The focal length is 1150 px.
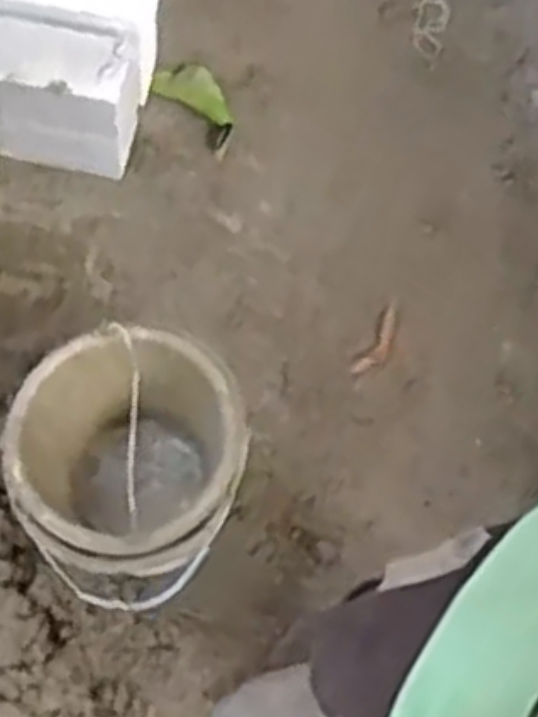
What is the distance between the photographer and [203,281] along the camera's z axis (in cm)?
152.2

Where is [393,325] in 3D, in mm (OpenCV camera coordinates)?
(163, -44, 1527)

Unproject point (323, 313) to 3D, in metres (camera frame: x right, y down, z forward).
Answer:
(0.073, -0.061, 1.552)

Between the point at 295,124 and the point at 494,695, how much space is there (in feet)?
4.293

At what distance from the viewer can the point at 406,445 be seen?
1483 millimetres

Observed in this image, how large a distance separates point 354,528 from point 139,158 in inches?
22.77

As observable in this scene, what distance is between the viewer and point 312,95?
1694mm

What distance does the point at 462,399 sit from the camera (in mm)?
1483

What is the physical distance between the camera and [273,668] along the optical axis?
1.321m

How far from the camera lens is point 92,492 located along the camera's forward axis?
1.355 m

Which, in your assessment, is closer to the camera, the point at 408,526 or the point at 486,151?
the point at 408,526

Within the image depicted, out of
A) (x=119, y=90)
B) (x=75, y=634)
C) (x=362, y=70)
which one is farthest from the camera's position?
(x=362, y=70)

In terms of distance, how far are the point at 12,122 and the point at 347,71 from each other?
1.679 feet

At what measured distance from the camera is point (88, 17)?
1.424 metres

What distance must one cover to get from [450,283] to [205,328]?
33.1 cm

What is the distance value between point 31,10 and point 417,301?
0.627 m

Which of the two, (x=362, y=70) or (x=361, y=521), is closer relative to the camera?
(x=361, y=521)

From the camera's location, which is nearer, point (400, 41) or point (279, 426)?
point (279, 426)

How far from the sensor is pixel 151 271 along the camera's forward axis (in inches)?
60.72

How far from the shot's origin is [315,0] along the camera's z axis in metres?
1.646

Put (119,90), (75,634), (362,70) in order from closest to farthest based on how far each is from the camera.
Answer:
1. (75,634)
2. (119,90)
3. (362,70)

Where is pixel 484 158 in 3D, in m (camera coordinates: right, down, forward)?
(0.314, -0.294, 1.700)

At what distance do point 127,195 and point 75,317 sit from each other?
0.183 meters
